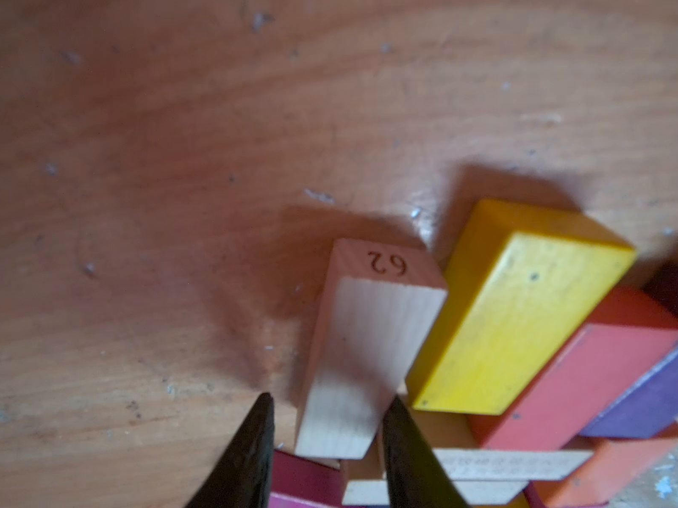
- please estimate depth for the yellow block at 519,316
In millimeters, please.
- 69 mm
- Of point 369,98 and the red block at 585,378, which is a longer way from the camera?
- The red block at 585,378
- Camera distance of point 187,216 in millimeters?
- 64 mm
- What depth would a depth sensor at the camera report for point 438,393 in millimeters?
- 85 mm
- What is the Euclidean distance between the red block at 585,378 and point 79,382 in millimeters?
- 158 mm
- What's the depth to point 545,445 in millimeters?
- 105 mm
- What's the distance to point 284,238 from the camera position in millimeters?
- 69 mm
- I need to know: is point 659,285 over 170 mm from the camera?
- No
